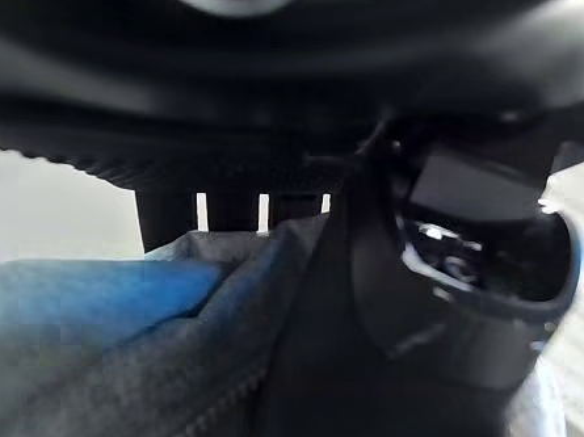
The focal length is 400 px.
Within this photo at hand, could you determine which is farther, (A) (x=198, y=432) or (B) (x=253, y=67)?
(A) (x=198, y=432)

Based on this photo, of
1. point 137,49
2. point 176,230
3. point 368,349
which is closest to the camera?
point 137,49

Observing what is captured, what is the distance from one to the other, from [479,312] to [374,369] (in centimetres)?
2.3

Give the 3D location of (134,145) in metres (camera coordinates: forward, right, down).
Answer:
(0.070, -0.027, -0.013)

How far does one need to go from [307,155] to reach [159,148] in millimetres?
27

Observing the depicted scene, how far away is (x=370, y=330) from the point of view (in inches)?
2.96

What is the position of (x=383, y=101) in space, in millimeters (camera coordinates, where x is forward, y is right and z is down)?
(62, 14, -18)

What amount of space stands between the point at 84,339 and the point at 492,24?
95 millimetres

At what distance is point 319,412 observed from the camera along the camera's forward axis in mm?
80

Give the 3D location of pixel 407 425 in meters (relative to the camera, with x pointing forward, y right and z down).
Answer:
(0.076, 0.022, 0.040)

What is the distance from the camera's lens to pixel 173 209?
112 millimetres

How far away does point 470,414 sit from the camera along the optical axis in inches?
2.93

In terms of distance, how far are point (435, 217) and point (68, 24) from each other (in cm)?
6.5

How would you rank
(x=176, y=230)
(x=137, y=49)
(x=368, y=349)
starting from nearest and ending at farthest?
(x=137, y=49) < (x=368, y=349) < (x=176, y=230)

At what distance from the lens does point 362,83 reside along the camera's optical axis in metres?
0.059

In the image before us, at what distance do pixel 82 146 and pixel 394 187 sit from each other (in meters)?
0.056

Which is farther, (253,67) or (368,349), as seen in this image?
(368,349)

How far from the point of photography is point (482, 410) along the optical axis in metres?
0.074

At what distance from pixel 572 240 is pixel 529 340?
0.022 meters

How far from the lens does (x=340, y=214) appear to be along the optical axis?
80 mm

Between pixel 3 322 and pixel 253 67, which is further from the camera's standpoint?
pixel 3 322

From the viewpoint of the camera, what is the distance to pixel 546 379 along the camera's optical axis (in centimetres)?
8.7

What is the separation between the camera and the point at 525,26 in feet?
0.169
